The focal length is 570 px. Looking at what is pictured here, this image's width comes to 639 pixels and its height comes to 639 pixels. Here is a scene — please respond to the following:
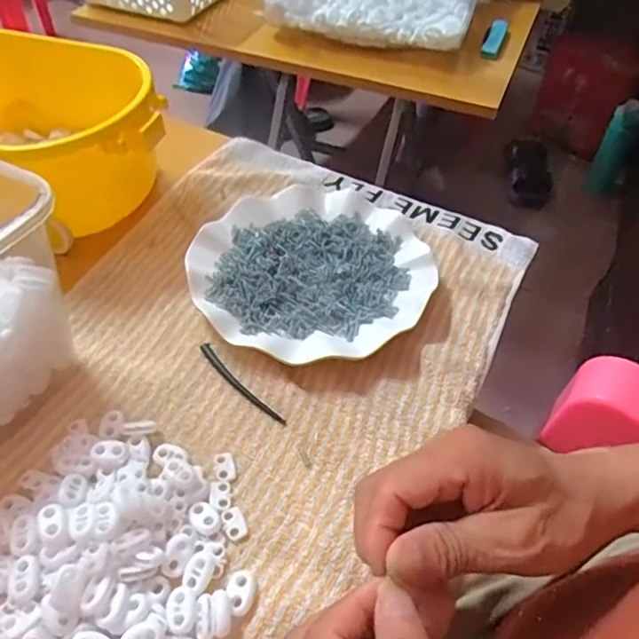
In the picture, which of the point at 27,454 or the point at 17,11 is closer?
the point at 27,454

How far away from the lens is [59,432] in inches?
14.64

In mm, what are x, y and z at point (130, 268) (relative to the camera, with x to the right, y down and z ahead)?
(-152, -41, 459)

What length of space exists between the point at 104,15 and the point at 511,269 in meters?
0.676

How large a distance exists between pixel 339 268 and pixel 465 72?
417 mm

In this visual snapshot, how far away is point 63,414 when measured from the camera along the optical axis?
1.246 ft

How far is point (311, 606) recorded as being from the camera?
11.94 inches

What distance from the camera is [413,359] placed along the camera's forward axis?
40.7cm

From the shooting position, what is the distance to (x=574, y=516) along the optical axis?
25.7 cm

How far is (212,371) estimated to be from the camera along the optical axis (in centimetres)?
40.4

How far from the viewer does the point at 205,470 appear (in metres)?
0.355

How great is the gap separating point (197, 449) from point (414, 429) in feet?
0.461

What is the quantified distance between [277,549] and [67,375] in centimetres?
18.7

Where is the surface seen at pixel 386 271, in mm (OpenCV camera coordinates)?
(53, -38, 451)

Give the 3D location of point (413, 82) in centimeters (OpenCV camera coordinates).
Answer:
(11.4, -29.0, 69.9)

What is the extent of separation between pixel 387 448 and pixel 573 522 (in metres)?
0.128

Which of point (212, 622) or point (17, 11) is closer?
point (212, 622)

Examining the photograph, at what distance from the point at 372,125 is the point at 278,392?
41.51 inches

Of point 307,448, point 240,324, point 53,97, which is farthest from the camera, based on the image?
point 53,97

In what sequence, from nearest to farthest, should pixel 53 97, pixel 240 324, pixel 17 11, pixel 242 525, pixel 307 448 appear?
1. pixel 242 525
2. pixel 307 448
3. pixel 240 324
4. pixel 53 97
5. pixel 17 11

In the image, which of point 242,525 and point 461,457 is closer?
point 461,457

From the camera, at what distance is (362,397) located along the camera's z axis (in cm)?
39.1

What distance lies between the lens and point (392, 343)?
409 mm
